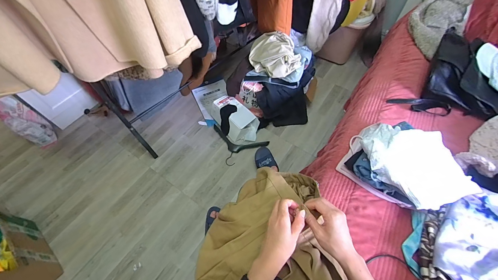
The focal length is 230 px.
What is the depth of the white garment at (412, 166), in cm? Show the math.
Endpoints: (358, 135), (481, 191)
Physical span ≈ 39.3 cm
Apparent span = √((481 − 358)² + (191 − 135)²) = 135 px
Depth = focal length × physical span / apparent span = 230 × 39.3 / 135 = 67.0 cm
